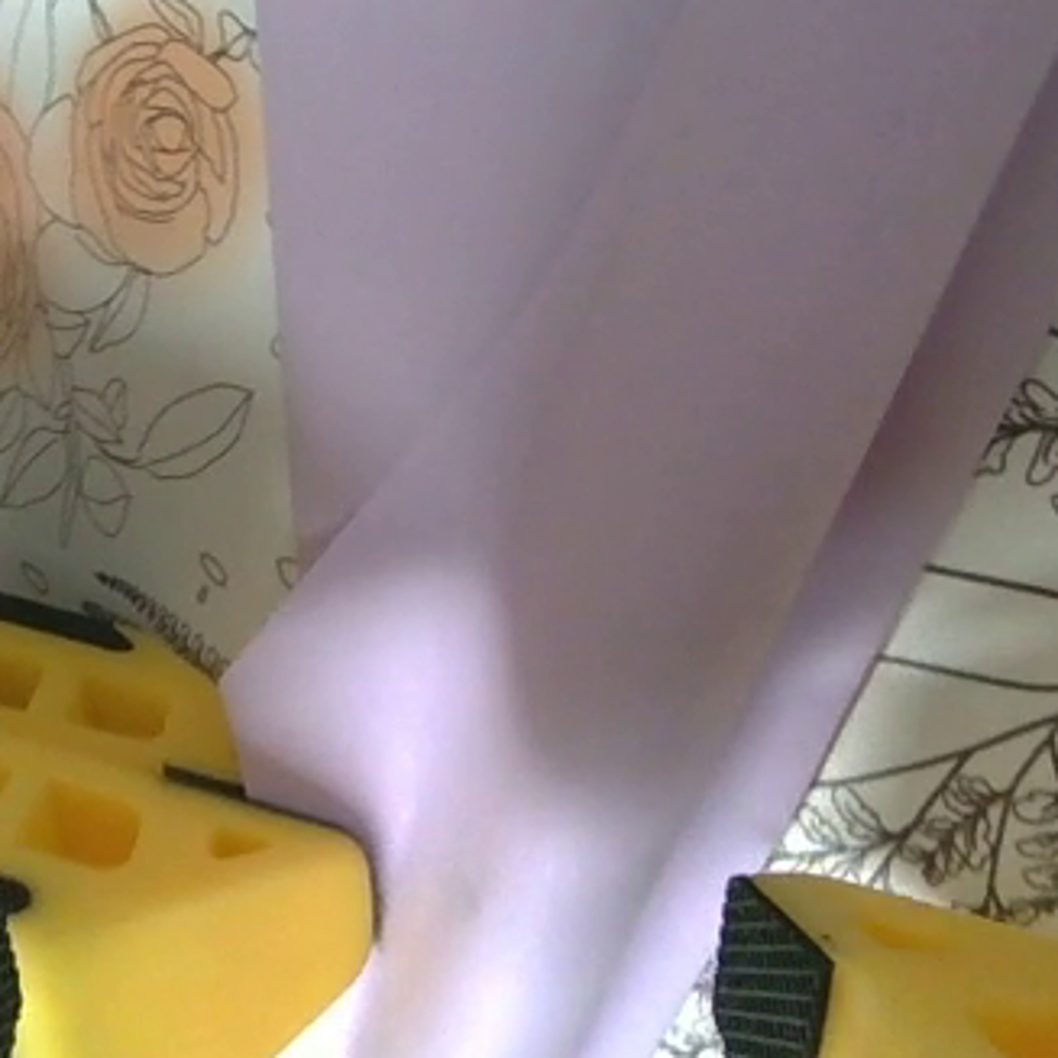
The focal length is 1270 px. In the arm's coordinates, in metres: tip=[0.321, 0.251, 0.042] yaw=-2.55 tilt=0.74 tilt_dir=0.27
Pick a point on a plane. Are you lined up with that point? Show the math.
Plane: at (700, 328)
Spot straight below the gripper: (536, 818)
Offset right in the image: about 0.011 m
Offset up in the image: about 0.043 m
Image right, in the arm's axes = (cos(yaw), sin(yaw)) = (cos(-2.55), sin(-2.55)) = (-0.830, -0.558)
Image up, in the arm's axes = (-sin(yaw), cos(yaw)) = (0.558, -0.830)
Move = offset right * image right + offset up * image up = 0.011 * (-0.830, -0.558) + 0.043 * (0.558, -0.830) = (0.015, -0.042) m
Goal = tip + move = (0.321, 0.251) + (0.015, -0.042) = (0.336, 0.209) m
Length of the move = sqrt(0.015^2 + (-0.042)^2) = 0.045 m
Lined up (within 0.02 m)? 0.045 >= 0.02, so no
